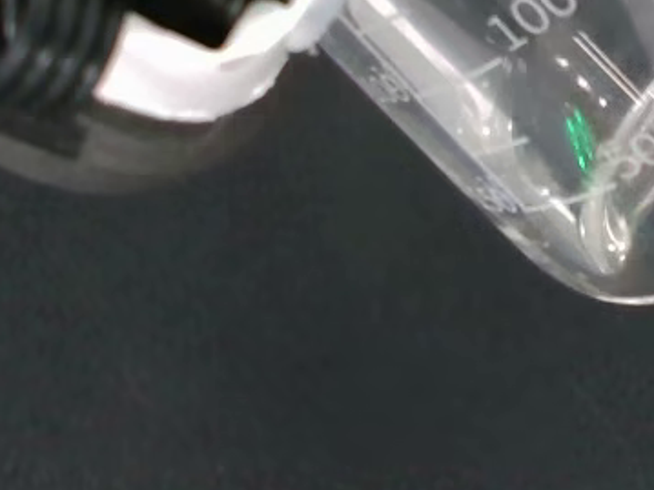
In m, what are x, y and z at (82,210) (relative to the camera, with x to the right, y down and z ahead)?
(-0.053, -0.008, 0.244)

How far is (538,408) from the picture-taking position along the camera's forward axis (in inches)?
9.93

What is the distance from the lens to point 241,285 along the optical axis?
247 millimetres

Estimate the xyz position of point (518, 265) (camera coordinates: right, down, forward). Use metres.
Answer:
(0.044, 0.005, 0.254)

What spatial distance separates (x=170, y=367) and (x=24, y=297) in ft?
0.113

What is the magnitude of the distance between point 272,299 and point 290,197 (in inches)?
0.92

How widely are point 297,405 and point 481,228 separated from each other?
5.8 cm

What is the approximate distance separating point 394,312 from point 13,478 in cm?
8.9

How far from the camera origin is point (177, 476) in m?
0.242

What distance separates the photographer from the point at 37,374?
0.789 ft

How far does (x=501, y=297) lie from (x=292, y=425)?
5.5 cm

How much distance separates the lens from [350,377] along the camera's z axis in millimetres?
248

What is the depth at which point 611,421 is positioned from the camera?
0.254 metres

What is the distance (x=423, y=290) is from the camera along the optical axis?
25.1 centimetres

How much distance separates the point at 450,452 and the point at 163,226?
81mm

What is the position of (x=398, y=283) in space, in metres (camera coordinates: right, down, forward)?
(0.016, 0.009, 0.251)

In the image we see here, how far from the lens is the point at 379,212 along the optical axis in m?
0.252

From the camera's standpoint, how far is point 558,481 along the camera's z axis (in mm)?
251
